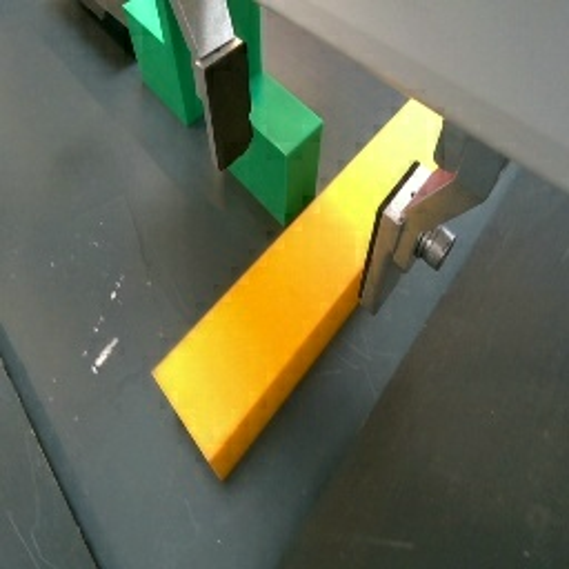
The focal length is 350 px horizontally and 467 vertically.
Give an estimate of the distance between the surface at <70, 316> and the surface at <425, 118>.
around 22.4 cm
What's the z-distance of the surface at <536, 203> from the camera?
around 19.4 cm
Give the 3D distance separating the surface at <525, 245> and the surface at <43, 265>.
around 27.0 cm
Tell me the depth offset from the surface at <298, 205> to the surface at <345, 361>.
around -3.5 cm
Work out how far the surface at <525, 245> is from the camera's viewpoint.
around 17.6 cm
